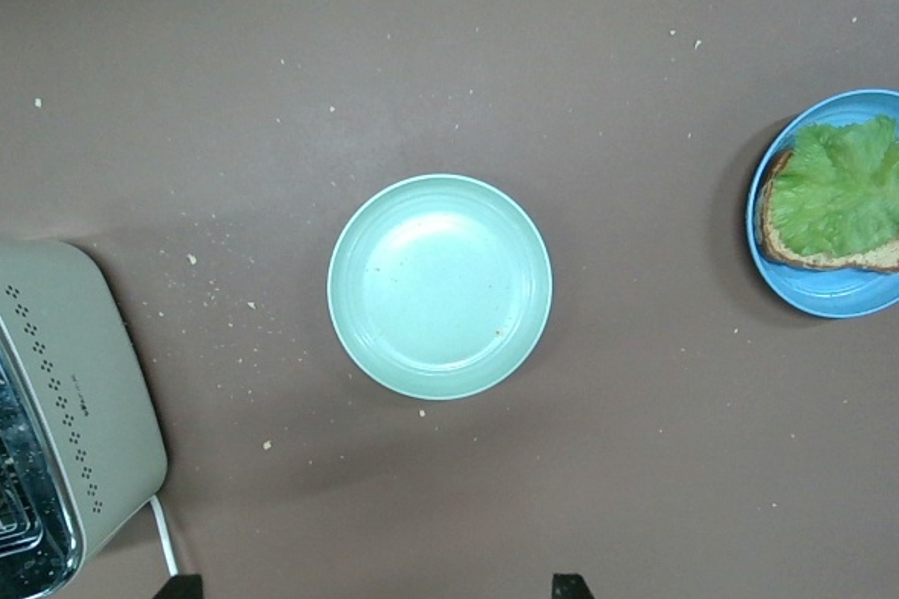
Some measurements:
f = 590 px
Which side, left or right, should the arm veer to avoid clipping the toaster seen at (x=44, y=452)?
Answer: right
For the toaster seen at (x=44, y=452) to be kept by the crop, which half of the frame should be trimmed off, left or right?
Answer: right
